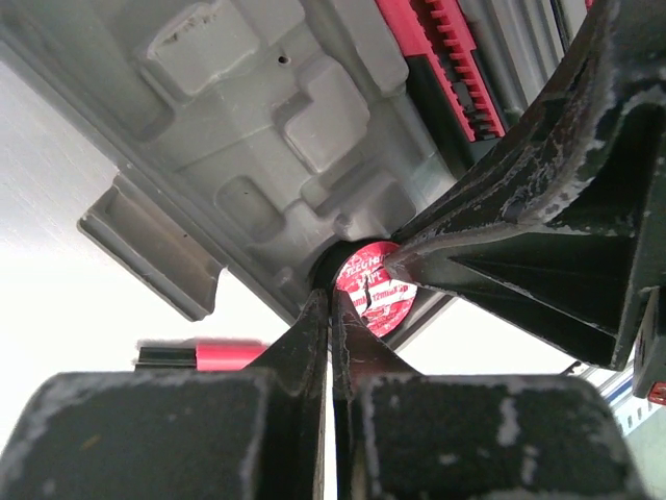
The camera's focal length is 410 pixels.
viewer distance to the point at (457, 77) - 13.9 centimetres
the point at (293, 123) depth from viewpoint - 12.3 centimetres
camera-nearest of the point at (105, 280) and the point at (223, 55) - The point at (223, 55)
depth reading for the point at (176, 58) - 10.4 centimetres
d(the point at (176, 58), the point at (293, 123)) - 3.6 centimetres
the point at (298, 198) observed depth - 14.2 centimetres
